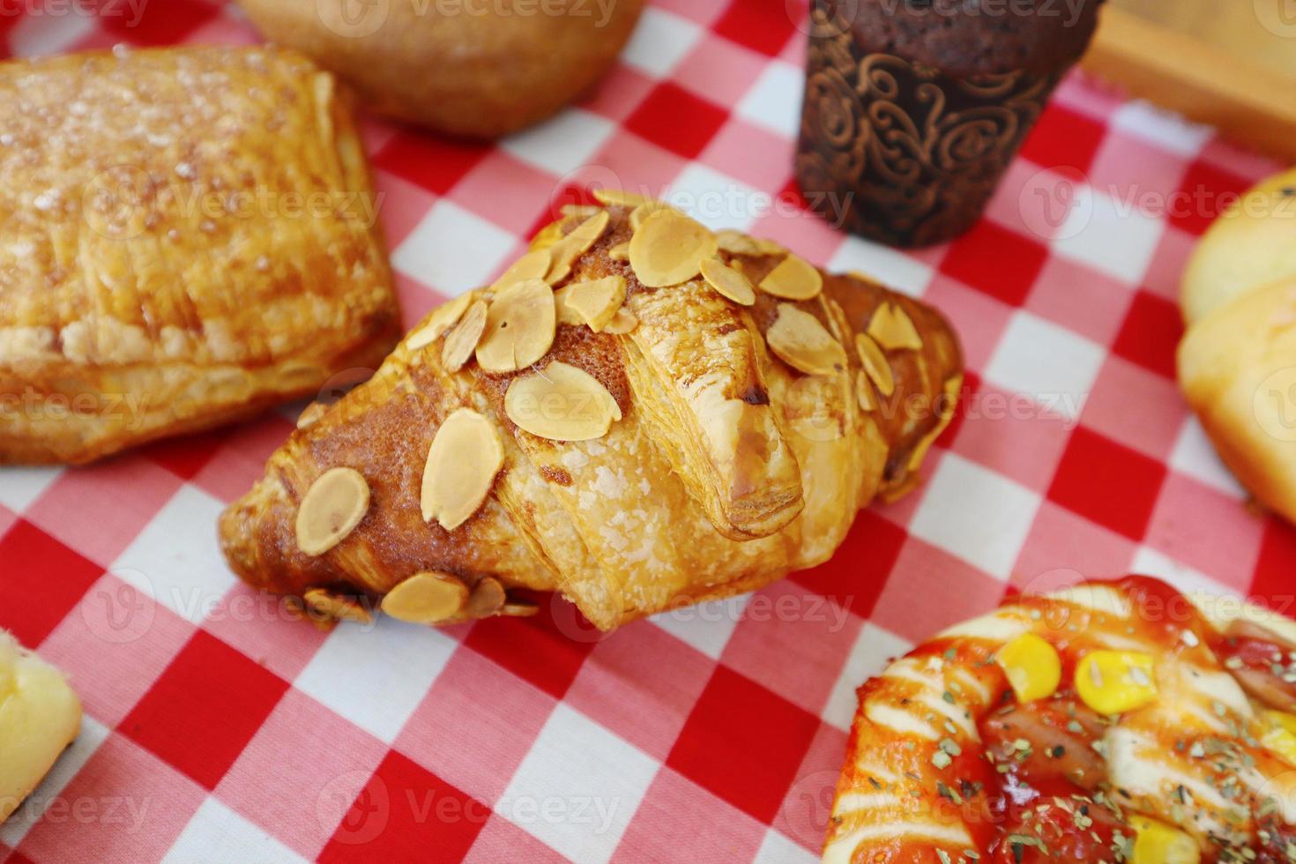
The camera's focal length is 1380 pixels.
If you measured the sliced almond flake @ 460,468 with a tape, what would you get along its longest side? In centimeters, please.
2.0 cm.
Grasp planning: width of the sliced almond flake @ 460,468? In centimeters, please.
1.2 cm.
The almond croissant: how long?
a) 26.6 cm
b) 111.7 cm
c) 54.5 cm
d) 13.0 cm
d) 13.0 cm
